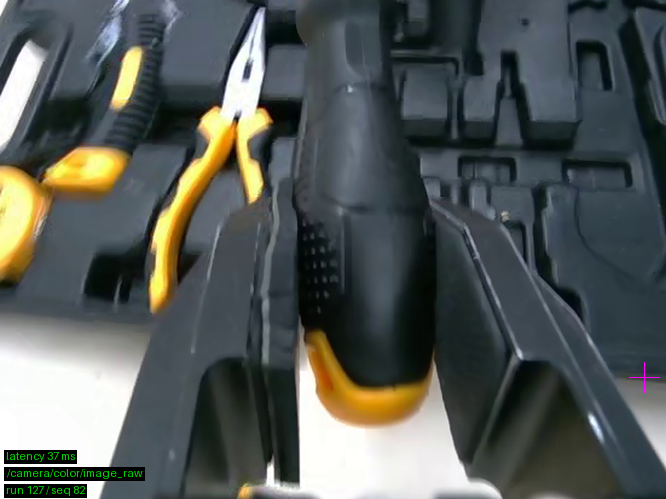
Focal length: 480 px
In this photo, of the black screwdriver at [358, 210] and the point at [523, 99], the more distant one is the point at [523, 99].
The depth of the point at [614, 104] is 184 mm.
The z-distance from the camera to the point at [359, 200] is 76 mm.
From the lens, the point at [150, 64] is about 199 mm away.
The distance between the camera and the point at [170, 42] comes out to 206 mm.
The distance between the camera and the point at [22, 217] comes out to 172 mm.
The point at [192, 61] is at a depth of 199 mm.
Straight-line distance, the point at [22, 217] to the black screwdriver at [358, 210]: 153 mm.
